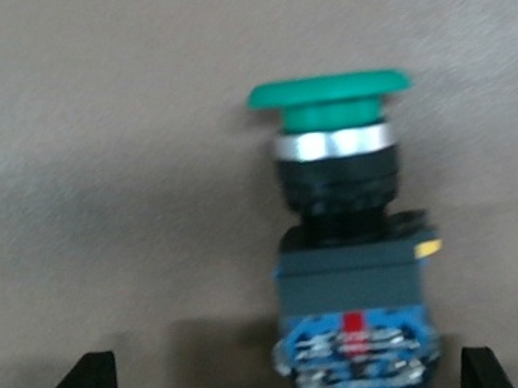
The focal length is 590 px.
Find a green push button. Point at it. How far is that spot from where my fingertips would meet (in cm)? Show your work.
Where the fingertips would meet: pixel (289, 360), depth ≈ 16.4 cm
Green push button: pixel (326, 103), depth ≈ 12.8 cm
Ahead = object depth - fingertip depth = 12.8 - 16.4 = -3.6 cm
Right of the fingertips ≈ 1.1 cm
Down from the fingertips ≈ -6.9 cm
Distance = √(ahead² + right² + down²) = √((-3.6)² + 1.1² + (-6.9)²) = 7.9 cm
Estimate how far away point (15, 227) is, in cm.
16.4
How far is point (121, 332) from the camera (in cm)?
16.3
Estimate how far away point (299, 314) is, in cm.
13.1
